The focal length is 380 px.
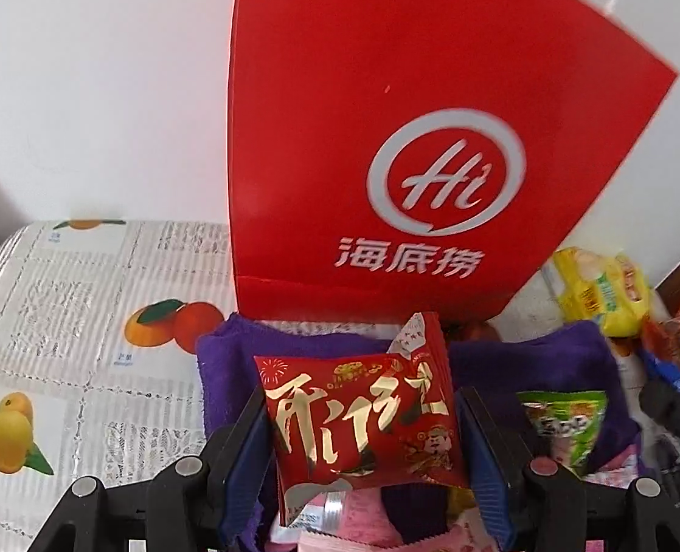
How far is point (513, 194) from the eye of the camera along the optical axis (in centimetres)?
19.4

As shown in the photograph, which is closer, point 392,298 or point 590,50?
point 590,50

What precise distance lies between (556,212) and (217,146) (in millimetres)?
263

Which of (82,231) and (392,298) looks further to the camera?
(82,231)

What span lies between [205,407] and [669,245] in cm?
64.6

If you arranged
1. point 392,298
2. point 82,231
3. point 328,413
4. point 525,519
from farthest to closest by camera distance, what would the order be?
point 82,231 → point 392,298 → point 328,413 → point 525,519

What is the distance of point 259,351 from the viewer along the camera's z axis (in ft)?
0.766

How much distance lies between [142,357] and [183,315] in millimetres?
49

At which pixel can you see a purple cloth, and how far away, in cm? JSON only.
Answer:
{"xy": [226, 362], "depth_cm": 22.2}

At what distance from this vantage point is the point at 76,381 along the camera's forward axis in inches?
8.63

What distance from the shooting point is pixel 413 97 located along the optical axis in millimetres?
150

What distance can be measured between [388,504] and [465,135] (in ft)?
0.727

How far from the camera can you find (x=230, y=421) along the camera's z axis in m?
0.200

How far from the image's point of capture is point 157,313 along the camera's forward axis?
0.900 ft

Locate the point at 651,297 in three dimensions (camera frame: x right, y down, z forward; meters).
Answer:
(0.400, 0.022, 0.357)

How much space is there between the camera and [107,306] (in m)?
0.266

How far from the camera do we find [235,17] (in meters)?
0.119

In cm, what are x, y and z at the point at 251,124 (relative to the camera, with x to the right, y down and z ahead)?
(-4.2, -7.0, 16.0)
